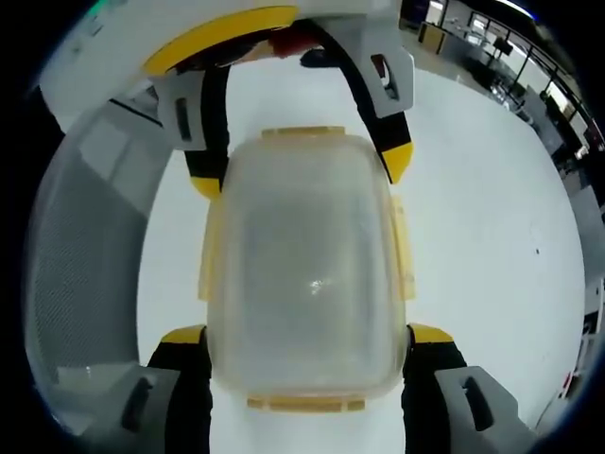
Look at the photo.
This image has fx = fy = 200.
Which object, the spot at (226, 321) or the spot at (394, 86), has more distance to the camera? the spot at (226, 321)
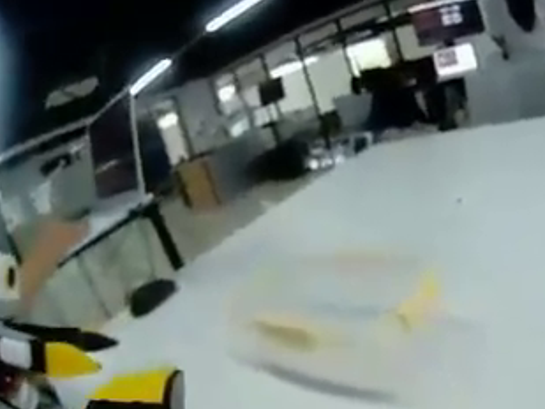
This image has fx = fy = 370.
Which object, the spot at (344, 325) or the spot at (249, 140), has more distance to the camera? the spot at (249, 140)
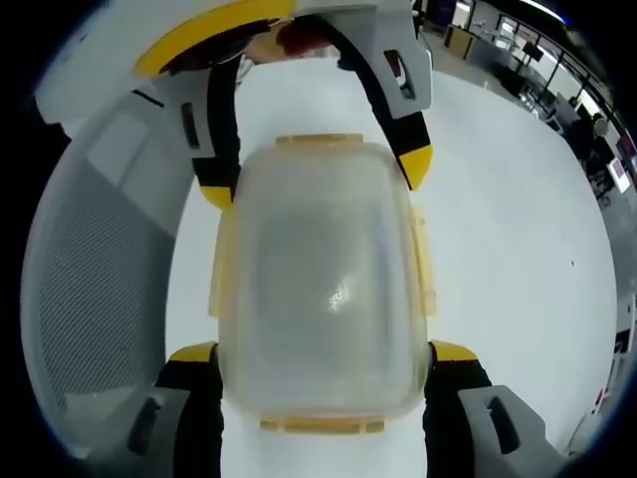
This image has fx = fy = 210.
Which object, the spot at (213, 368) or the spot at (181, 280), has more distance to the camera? the spot at (181, 280)
